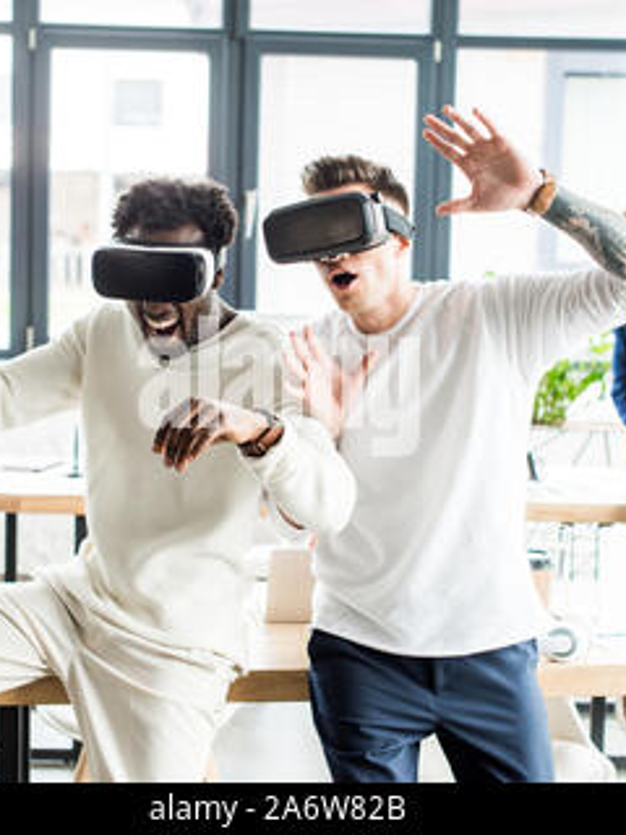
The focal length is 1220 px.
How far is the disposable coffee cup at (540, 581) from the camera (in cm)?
213.7
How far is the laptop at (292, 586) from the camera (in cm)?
223.0
